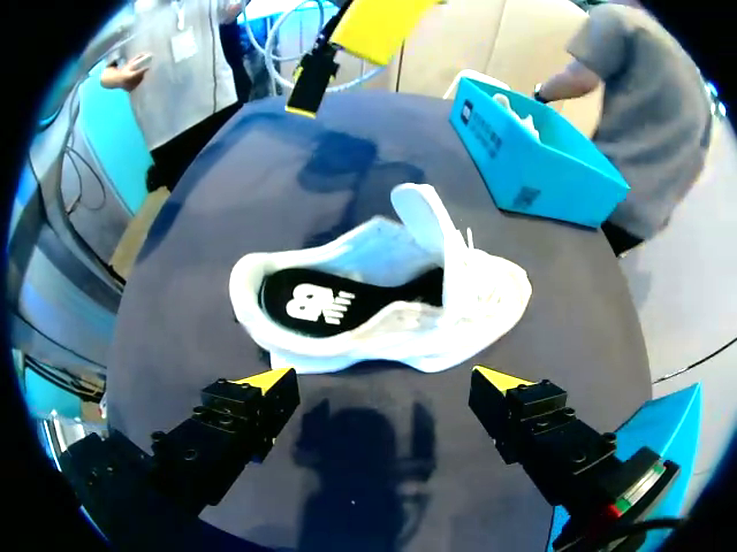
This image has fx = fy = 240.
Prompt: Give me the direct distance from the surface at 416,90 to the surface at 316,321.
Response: around 198.9 cm

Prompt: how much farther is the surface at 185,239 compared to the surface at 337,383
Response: around 6.3 cm

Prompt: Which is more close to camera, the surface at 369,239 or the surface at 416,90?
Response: the surface at 369,239

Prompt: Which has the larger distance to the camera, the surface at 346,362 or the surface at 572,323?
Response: the surface at 572,323

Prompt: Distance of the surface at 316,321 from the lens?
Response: around 18.0 cm

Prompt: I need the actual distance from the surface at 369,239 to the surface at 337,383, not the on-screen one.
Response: around 14.0 cm

